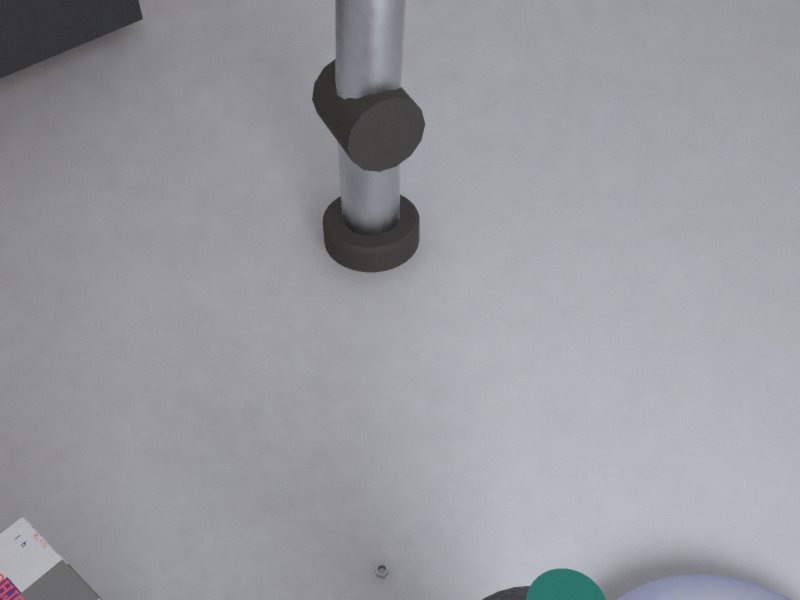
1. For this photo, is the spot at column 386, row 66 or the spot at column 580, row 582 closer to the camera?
the spot at column 580, row 582
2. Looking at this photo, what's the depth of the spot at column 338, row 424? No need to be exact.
742 millimeters
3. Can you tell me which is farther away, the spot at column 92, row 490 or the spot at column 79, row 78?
the spot at column 79, row 78
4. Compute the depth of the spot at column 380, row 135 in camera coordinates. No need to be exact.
753 millimeters
